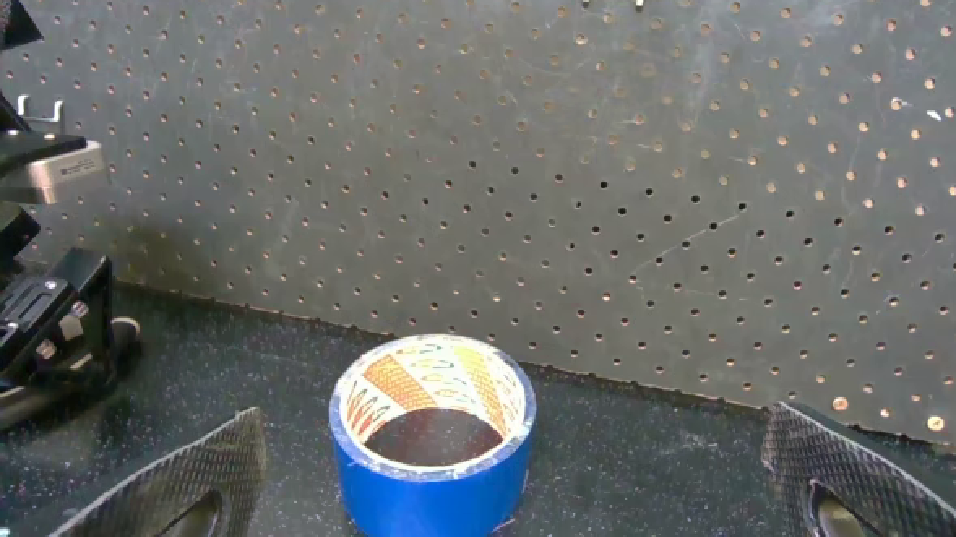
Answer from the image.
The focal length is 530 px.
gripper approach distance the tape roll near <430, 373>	14cm
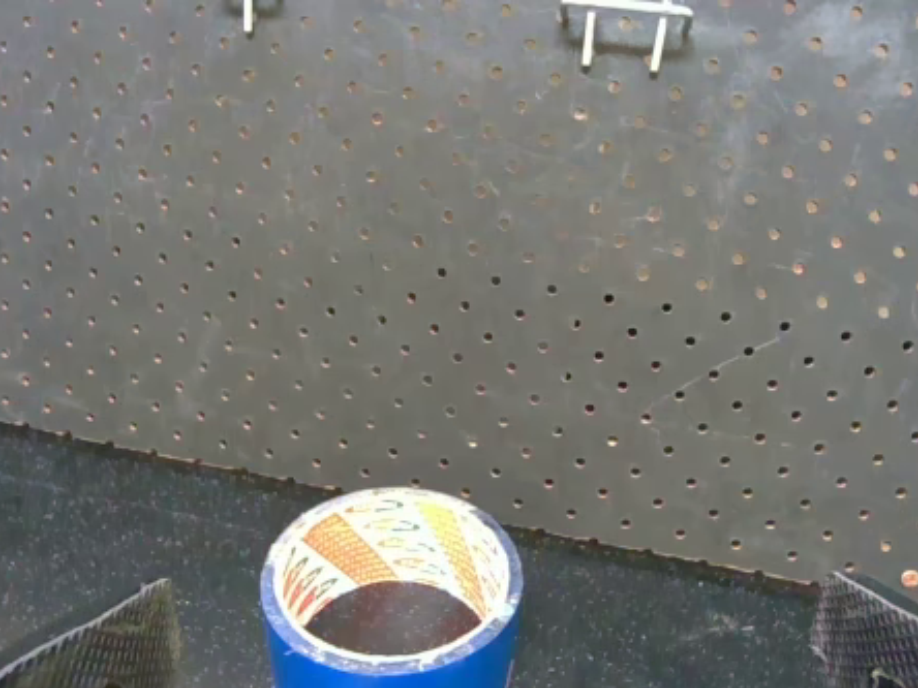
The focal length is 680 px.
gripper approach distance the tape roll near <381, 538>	14cm
